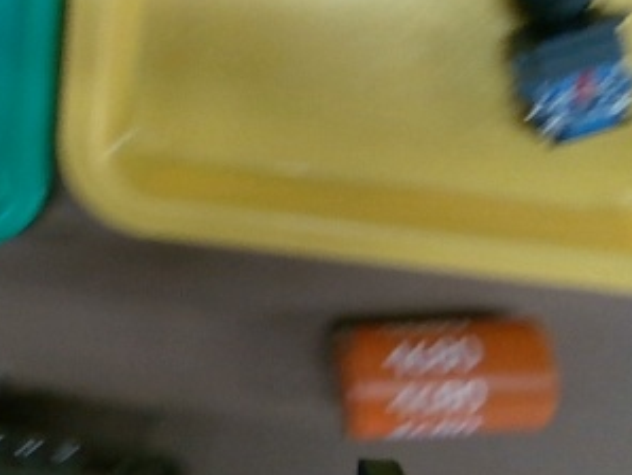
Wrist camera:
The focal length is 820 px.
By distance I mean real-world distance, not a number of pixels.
* **point [516, 355] / point [119, 64] distance:** 194 millimetres
* **point [440, 56] / point [143, 251] distance:** 144 millimetres
* **point [414, 5] / point [533, 266] distance:** 113 millimetres
* **point [143, 251] distance to camera:** 343 millimetres
